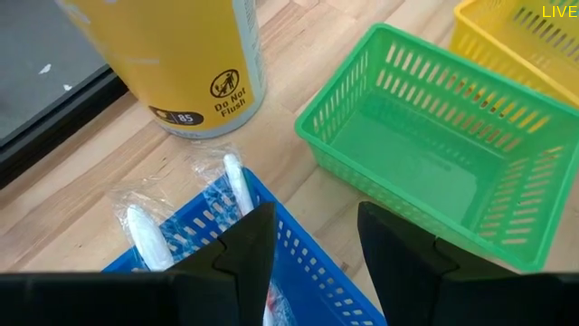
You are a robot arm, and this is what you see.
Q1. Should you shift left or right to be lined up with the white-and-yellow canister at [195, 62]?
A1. left

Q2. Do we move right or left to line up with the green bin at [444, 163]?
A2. right

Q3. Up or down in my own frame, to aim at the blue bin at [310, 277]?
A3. down

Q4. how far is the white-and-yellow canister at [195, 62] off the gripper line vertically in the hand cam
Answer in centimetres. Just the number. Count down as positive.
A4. -5.3

